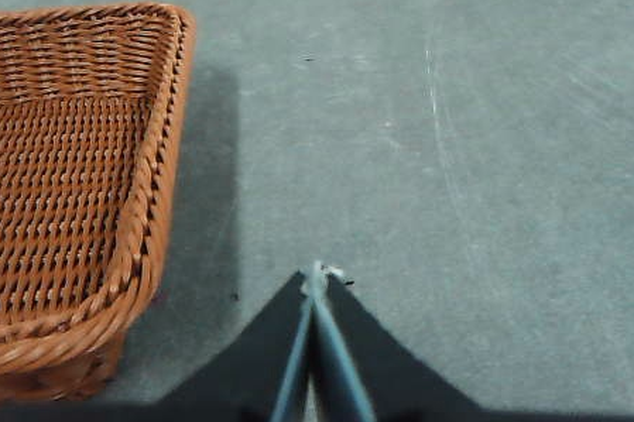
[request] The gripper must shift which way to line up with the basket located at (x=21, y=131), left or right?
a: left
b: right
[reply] a
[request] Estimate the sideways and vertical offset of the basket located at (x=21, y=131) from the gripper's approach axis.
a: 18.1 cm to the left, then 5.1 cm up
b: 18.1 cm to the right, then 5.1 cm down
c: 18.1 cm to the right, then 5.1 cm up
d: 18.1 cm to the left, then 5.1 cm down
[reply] d
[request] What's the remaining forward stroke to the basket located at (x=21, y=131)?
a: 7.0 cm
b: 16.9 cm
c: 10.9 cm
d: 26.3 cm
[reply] d
